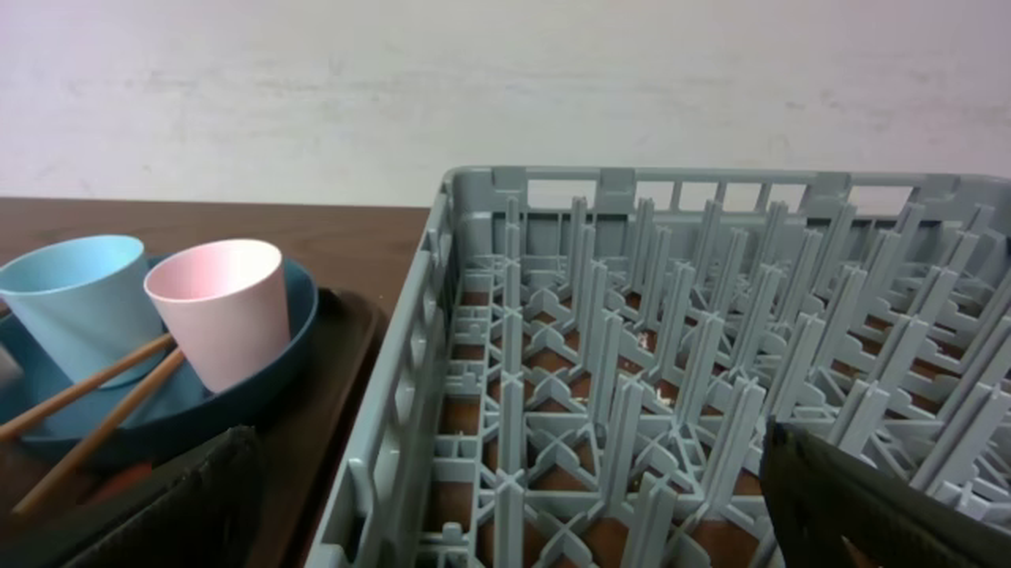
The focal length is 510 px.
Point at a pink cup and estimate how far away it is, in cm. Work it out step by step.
Pixel: (229, 313)
Edge pixels: (175, 337), (281, 274)
Size in the image = √((281 - 175)² + (337 - 274)²) = 123 px
Real size ≈ 6.8 cm
Distance = focal length · real size / size in the image = 510 · 6.8 / 123 = 28.2 cm
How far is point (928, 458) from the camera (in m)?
0.266
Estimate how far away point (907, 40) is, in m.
0.496
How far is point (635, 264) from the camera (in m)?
0.442
